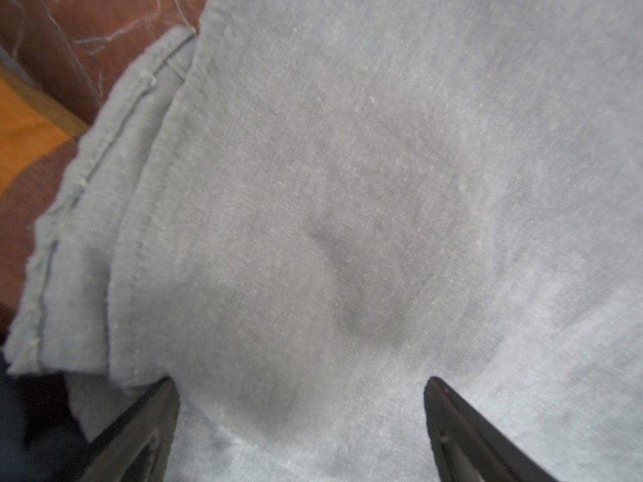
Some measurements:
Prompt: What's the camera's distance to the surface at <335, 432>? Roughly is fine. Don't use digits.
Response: one hundred fourteen millimetres

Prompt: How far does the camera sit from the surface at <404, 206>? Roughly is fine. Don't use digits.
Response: one hundred six millimetres

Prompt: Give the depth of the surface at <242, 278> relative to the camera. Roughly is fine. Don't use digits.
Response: ninety-six millimetres

